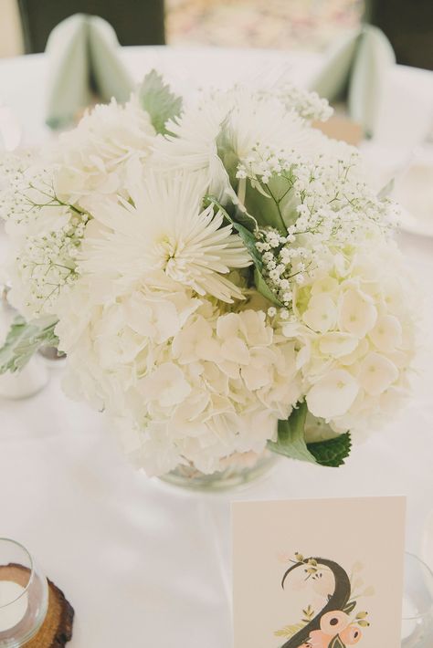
Teleop here, how wide is the folded green napkin at [83, 67] so I can set the jaws?
=> about 11.9 cm
Calculate the distance from the clear glass bowl vase at [224, 476] to the white hydrangea bloom at [179, 374].
=> about 22.1 cm
Grasp planning: width of the cluster of tiny white flowers at [312, 210]?
=> about 11.0 cm
Determine whether the white hydrangea bloom at [179, 374] is narrower than 20 cm. Answer yes or no.
=> yes
If I drew a straight line from the folded green napkin at [83, 67] to the cluster of tiny white flowers at [312, 210], how long would it be?
=> about 84.3 cm
Estimate depth: the clear glass bowl vase at [224, 476].
=> about 88.8 cm
Who is nearer to the camera, the cluster of tiny white flowers at [312, 210] or the folded green napkin at [83, 67]?
=> the cluster of tiny white flowers
